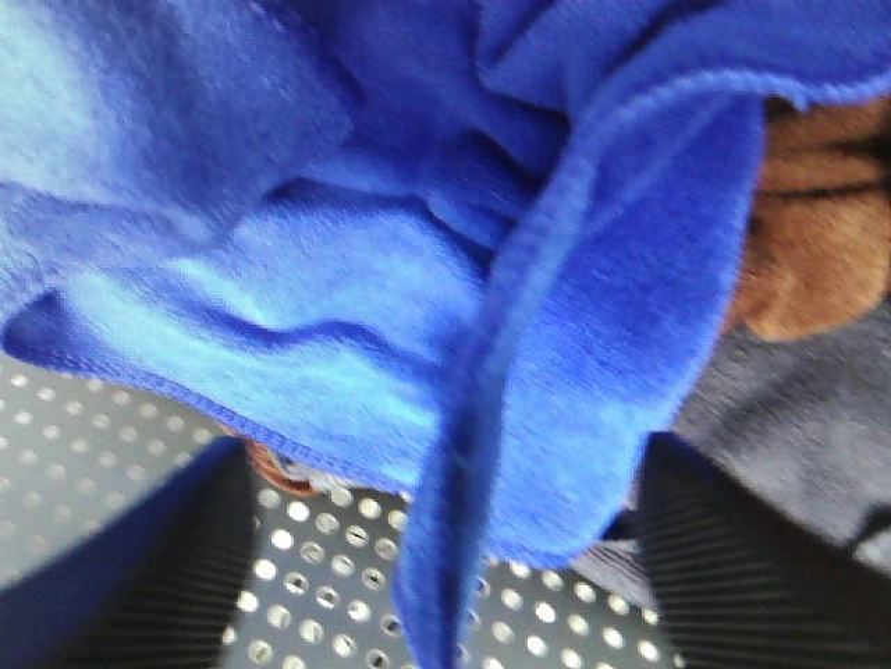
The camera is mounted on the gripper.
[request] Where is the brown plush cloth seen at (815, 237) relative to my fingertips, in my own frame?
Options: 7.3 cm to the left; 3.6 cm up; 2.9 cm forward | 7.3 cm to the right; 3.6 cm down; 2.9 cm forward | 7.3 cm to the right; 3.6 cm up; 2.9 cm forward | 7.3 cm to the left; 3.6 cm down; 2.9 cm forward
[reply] 7.3 cm to the right; 3.6 cm up; 2.9 cm forward
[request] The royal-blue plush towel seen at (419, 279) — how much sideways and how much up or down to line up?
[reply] 0.5 cm to the left; 1.9 cm up
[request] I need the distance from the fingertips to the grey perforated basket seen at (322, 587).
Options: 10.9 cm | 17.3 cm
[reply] 10.9 cm
